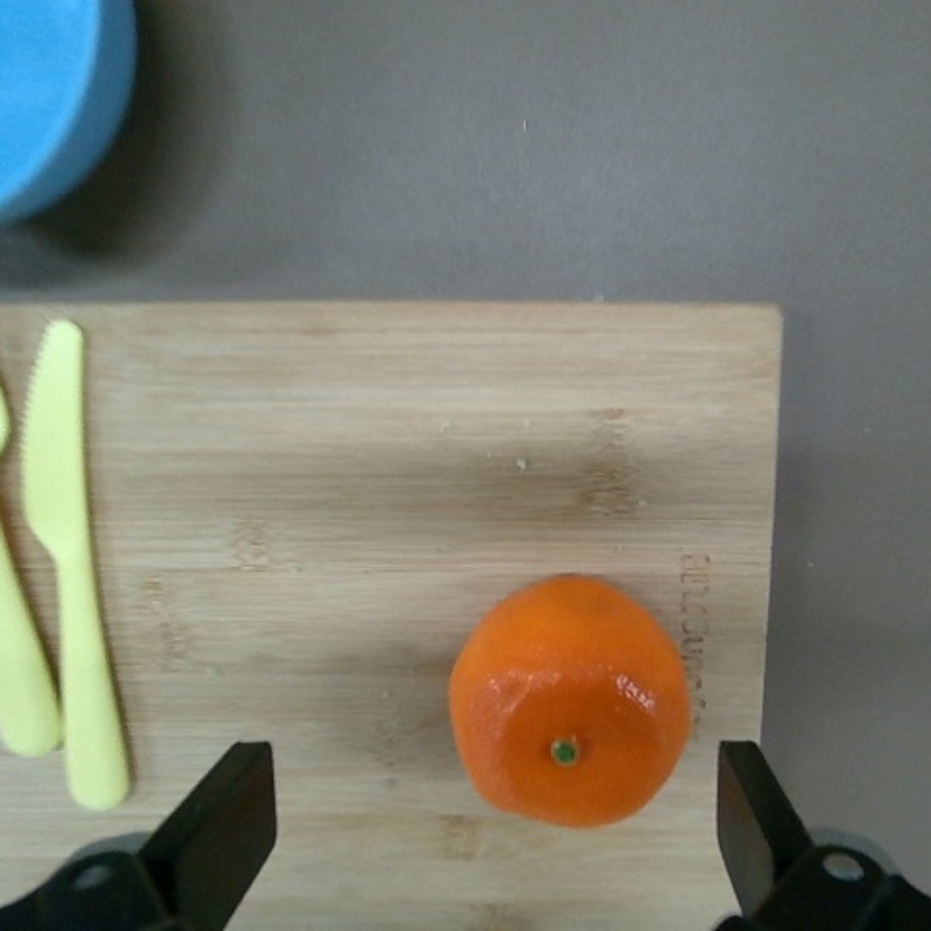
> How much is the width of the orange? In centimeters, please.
approx. 7.2 centimeters
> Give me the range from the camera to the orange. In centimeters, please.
approx. 20.7 centimeters
